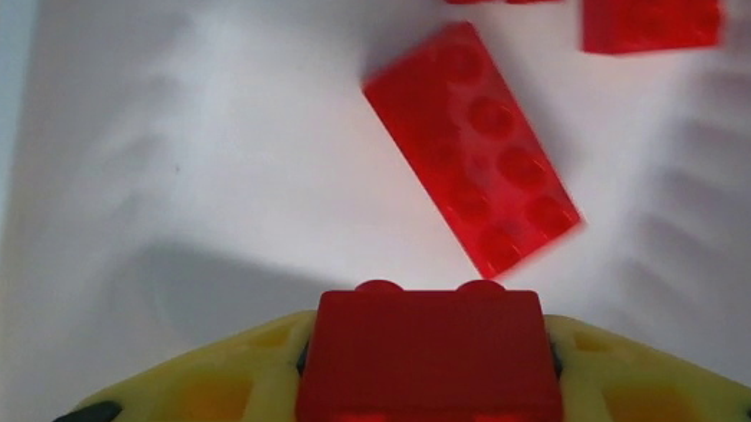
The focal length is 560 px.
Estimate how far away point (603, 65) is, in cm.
16.3
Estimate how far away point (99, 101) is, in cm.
10.9
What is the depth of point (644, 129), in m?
0.168
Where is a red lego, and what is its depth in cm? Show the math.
Pixel: (444, 102)
Edge pixels: (412, 50), (539, 247)
Size in pixels = sqrt((539 - 412)^2 + (247 - 50)^2) = 234 px
Physical size ≈ 6.2 cm
Distance from the camera = focal length * physical size / size in pixels = 560 * 6.2 / 234 = 14.8 cm
